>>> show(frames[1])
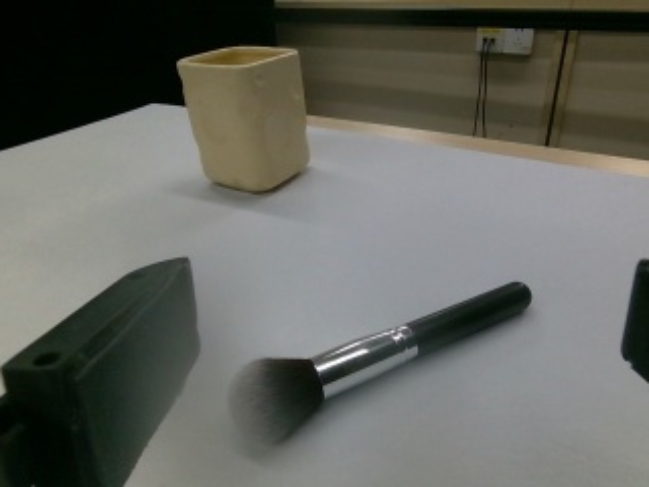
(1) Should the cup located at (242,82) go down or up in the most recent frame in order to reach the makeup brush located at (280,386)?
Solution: Down
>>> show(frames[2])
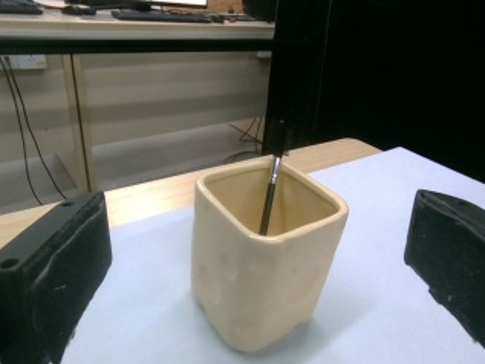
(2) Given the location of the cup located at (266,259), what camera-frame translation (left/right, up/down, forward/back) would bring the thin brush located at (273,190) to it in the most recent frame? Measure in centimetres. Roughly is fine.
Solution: 1 cm to the left, then 4 cm down, then 7 cm back
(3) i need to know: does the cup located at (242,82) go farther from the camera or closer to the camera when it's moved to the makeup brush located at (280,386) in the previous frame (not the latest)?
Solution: Closer
